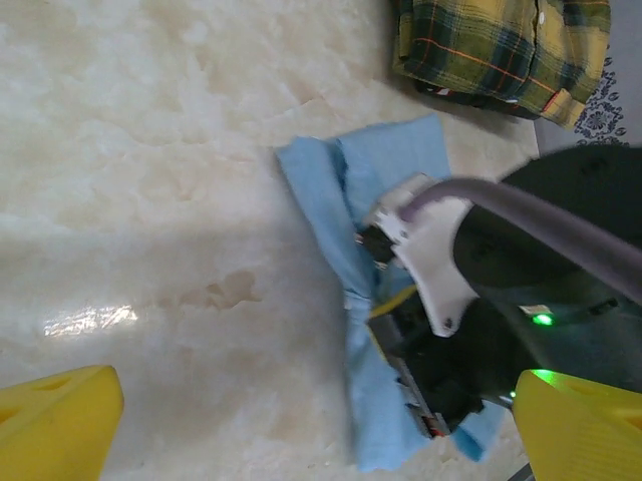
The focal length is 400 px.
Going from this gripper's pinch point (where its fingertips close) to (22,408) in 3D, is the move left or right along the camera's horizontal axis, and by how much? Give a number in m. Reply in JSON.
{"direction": "left", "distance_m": 0.054}

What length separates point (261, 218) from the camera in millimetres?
324

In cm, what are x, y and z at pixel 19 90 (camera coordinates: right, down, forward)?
(-17.7, -9.2, 23.5)

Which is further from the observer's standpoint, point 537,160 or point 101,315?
point 101,315

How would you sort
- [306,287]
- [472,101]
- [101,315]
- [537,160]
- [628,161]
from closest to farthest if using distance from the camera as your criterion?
[628,161] < [537,160] < [101,315] < [306,287] < [472,101]

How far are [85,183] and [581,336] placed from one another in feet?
0.88

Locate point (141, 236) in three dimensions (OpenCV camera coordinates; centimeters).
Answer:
(-11.6, -0.5, 26.5)

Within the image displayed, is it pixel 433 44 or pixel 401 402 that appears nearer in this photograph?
pixel 401 402

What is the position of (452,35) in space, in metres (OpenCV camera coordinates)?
(0.142, -0.214, 0.402)

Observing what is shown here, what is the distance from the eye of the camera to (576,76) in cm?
47.6

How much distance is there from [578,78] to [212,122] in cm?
45.4

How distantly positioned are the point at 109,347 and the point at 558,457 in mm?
243

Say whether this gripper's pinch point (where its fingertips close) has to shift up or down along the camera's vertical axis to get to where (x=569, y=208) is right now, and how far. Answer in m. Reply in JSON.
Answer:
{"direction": "up", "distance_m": 0.044}

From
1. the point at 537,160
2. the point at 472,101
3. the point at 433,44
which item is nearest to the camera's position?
the point at 537,160

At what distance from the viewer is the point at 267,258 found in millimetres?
322

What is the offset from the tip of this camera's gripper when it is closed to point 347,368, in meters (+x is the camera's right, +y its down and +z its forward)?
(0.027, 0.071, 0.240)

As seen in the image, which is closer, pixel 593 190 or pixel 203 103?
pixel 593 190

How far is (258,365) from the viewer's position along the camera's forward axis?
30.3 centimetres

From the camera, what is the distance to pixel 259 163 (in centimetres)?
33.0

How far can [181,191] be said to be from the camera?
11.28 inches

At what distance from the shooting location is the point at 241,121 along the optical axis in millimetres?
325

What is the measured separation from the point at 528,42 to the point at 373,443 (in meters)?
0.43

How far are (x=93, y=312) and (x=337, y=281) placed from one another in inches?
7.81

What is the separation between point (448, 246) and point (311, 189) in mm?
150

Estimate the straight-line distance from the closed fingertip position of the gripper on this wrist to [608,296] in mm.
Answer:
77

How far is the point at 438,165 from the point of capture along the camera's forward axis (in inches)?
17.30

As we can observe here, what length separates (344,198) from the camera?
34.0 centimetres
